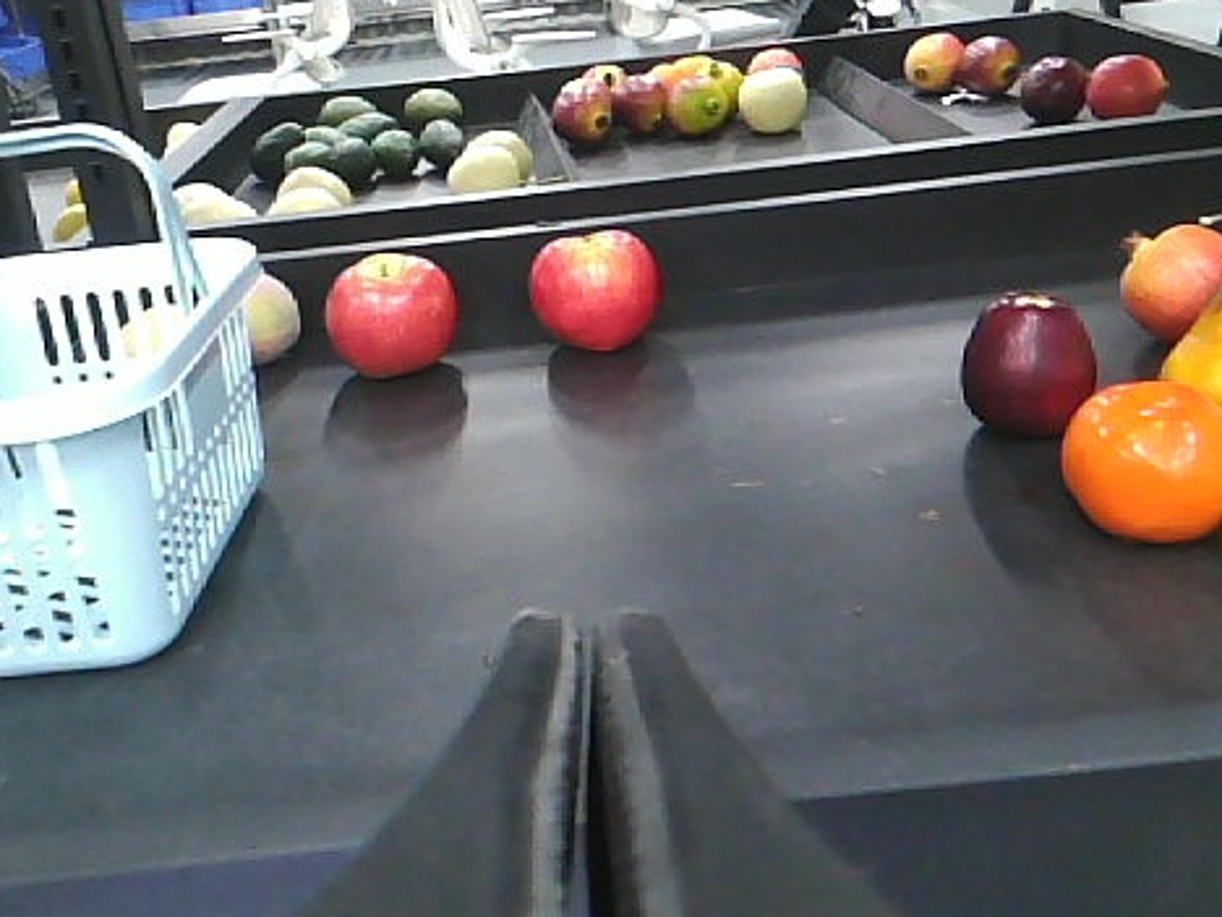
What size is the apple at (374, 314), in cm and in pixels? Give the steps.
Real span: about 9.6 cm
Opposite edges: (325, 314), (455, 314)
Span in pixels = 455 - 325 = 130 px
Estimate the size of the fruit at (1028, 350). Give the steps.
Real span: about 8.2 cm
Opposite edges: (1028, 293), (1028, 434)
Span in pixels = 434 - 293 = 141 px
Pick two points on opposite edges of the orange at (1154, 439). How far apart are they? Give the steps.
Real span: about 8.1 cm
Opposite edges: (1154, 382), (1154, 542)
Span in pixels = 542 - 382 = 160 px
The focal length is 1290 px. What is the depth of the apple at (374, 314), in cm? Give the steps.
Distance from the camera = focal length * real span / span in pixels = 1290 * 9.6 / 130 = 95.3 cm
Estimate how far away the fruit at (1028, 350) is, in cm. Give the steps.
Distance from the camera = focal length * real span / span in pixels = 1290 * 8.2 / 141 = 75.0 cm
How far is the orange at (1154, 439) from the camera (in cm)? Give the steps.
Distance from the camera = focal length * real span / span in pixels = 1290 * 8.1 / 160 = 65.3 cm
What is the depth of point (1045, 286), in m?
1.016
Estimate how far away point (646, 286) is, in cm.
96.9
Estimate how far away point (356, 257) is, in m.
1.069
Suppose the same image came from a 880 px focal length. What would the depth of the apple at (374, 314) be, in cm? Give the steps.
Distance from the camera = focal length * real span / span in pixels = 880 * 9.6 / 130 = 65.0 cm
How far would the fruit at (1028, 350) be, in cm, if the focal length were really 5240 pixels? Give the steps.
Distance from the camera = focal length * real span / span in pixels = 5240 * 8.2 / 141 = 304.7 cm
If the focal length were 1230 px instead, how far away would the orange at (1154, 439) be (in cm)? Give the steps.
Distance from the camera = focal length * real span / span in pixels = 1230 * 8.1 / 160 = 62.3 cm
